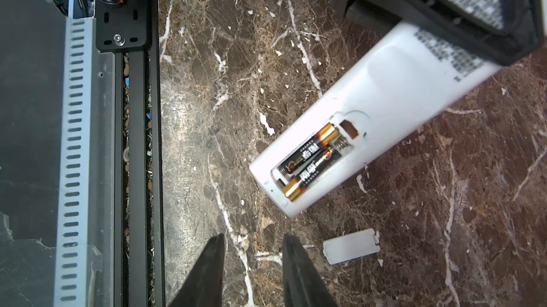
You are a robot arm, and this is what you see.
**Question:** With the picture turned half a revolution, where would the gripper lie relative to the white remote control, right or left?
**Answer:** right

**Question:** If this photo were mirrored horizontally, on which side of the white remote control would the gripper appear, right or left?
**Answer:** right

